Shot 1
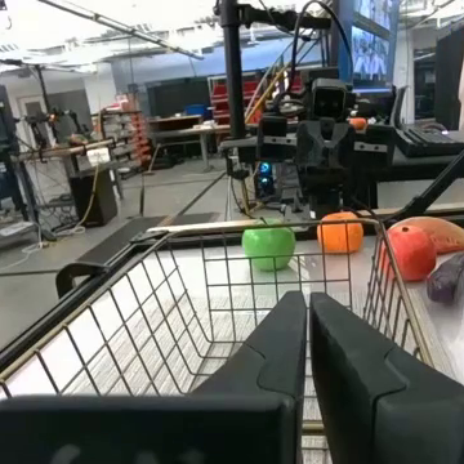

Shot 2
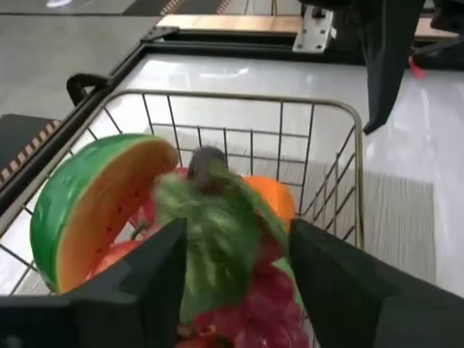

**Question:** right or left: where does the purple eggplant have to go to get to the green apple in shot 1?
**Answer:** Left

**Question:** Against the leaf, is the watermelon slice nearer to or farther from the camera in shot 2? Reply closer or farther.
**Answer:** Farther

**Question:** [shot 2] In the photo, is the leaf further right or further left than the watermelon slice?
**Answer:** Right

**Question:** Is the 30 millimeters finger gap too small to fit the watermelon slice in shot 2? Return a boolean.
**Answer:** True

